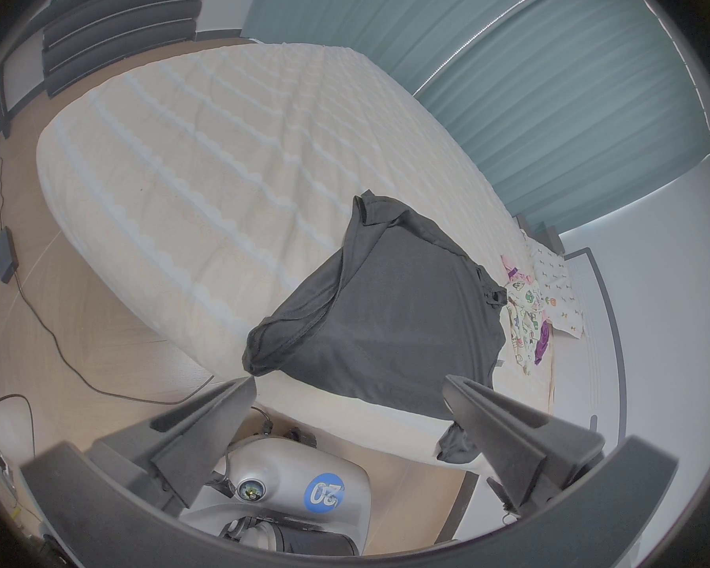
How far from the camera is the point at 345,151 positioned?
0.358m

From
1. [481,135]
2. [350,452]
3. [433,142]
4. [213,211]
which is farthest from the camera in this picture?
[481,135]

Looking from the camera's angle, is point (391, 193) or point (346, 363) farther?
point (391, 193)

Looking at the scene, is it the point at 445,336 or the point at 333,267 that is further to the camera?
the point at 445,336

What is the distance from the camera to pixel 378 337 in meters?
0.274

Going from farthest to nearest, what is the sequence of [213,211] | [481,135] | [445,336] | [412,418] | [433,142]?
[481,135] > [433,142] > [445,336] > [412,418] > [213,211]

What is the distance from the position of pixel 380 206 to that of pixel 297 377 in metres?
0.266

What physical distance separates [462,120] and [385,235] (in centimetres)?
150.3

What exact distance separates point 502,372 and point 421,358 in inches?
15.20

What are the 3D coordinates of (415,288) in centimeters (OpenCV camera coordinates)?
(10.7, 0.9, 35.2)

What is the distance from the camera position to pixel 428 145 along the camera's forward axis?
651mm

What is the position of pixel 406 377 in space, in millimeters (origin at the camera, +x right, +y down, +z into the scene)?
(74, 135, 278)

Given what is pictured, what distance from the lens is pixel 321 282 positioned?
0.808ft

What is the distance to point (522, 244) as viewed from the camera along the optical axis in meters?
1.075

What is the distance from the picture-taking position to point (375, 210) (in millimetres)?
307

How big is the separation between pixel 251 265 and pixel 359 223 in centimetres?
17.3

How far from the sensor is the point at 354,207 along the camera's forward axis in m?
0.320

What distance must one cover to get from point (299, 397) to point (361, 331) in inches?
4.34

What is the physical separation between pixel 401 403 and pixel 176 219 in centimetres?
36.5

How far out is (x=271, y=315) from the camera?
0.209 metres

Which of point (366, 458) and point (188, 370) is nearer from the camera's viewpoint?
point (188, 370)

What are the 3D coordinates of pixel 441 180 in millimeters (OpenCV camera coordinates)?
(283, -335, 593)

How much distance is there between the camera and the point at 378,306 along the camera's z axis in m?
0.292
